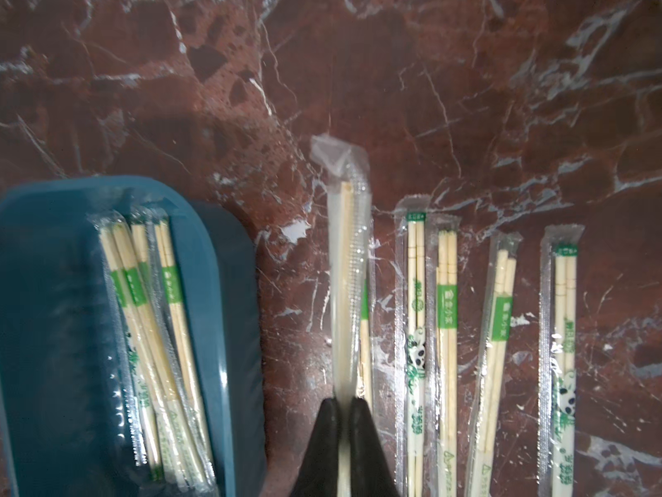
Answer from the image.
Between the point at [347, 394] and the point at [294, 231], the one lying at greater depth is the point at [294, 231].
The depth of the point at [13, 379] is 8 inches.
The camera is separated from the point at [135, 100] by 9 inches.
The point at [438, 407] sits 7 inches from the camera.
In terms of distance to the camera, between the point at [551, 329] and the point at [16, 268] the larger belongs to the point at [16, 268].
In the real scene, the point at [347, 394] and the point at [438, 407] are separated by 6 inches, point to point.
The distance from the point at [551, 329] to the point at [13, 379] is 14 inches.
